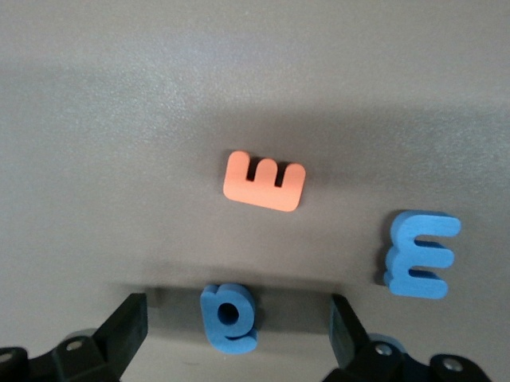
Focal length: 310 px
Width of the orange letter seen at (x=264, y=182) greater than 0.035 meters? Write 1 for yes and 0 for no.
0
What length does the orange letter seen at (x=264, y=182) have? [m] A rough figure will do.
About 0.03 meters.
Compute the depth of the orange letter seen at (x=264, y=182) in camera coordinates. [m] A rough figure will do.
About 0.13 meters.
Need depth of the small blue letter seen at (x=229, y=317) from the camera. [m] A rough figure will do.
About 0.15 meters.
